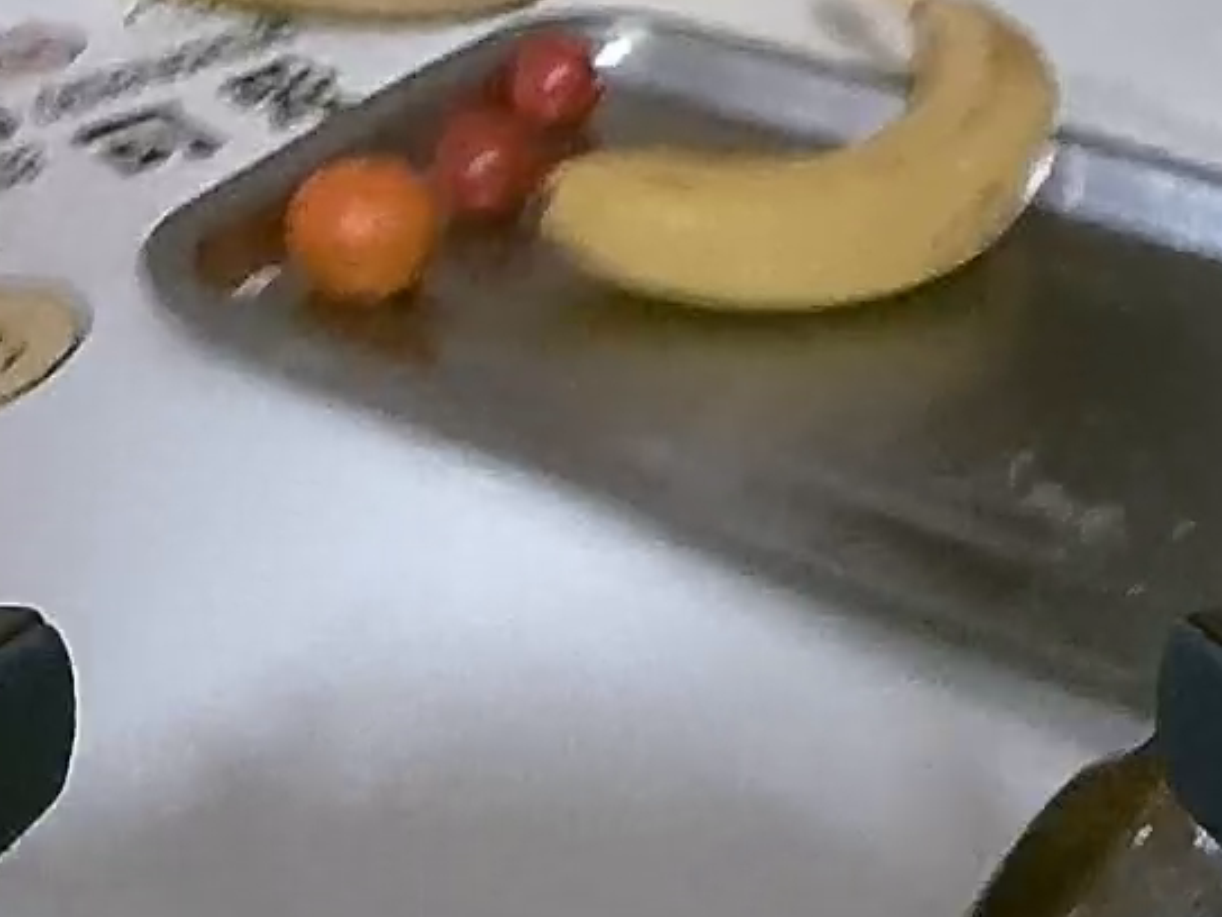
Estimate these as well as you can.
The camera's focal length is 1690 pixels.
Is the small orange at (365, 225) narrow enough to grasp if the fingers open to 5 centimeters? yes
Which way does the small orange at (365, 225) need to move, left or right, to be horizontally centred in the photo? right
